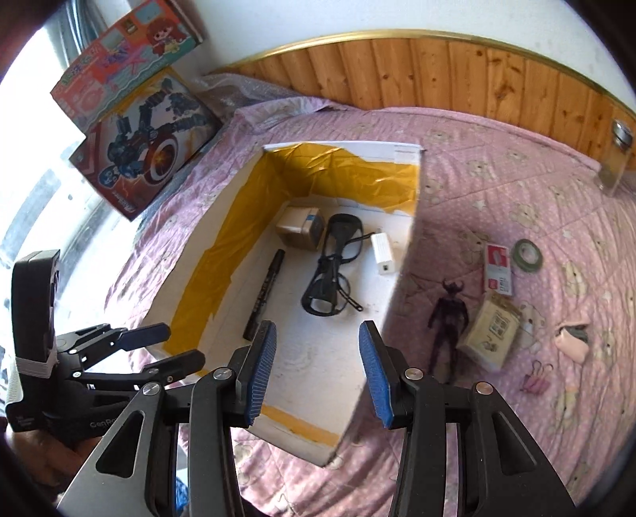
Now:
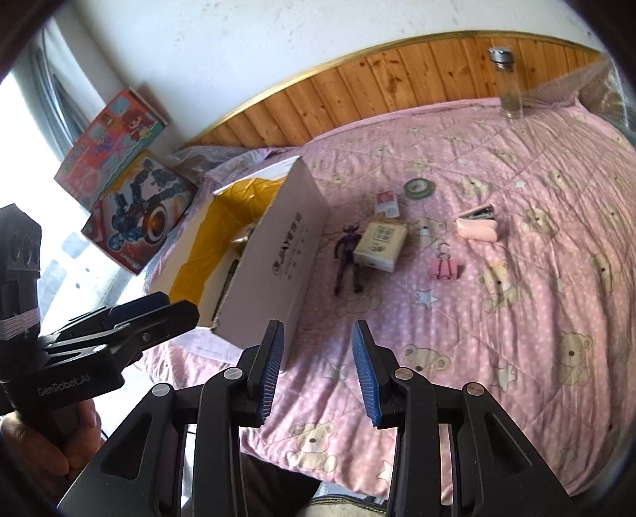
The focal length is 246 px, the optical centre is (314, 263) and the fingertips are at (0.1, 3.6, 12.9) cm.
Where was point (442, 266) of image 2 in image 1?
[536, 383]
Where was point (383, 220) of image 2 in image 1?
[498, 300]
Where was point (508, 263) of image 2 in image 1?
[578, 391]
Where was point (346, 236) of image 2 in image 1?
[447, 298]
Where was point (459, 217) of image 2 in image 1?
[564, 326]
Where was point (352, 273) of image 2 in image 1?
[448, 358]
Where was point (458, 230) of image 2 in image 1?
[556, 338]
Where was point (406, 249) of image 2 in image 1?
[511, 350]
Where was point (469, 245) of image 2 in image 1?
[558, 360]
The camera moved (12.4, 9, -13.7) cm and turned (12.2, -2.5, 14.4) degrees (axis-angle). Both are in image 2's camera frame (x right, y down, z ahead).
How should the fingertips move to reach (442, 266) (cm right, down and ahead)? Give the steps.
Match in image 1: (536, 383)
Lens distortion: too large to triangulate
Depth by eye ≈ 26.7 cm
Right of the camera ≈ 15.4 cm
Down from the camera ≈ 0.3 cm
Offset = (right, down, depth) - fingertips = (15.4, 0.3, 26.7) - (0.1, 3.6, 12.9) = (15.3, -3.3, 13.8) cm
If I closed now, would that point be between the fingertips? no
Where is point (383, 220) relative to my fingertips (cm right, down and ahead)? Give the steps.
Match in image 1: (498, 300)
Lens distortion: too large to triangulate
Depth by eye ≈ 32.5 cm
Right of the camera ≈ 9.4 cm
Down from the camera ≈ -5.9 cm
Offset = (right, down, depth) - fingertips = (9.4, -5.9, 32.5) - (0.1, 3.6, 12.9) = (9.3, -9.5, 19.6) cm
If I closed now, would that point be between the fingertips? no
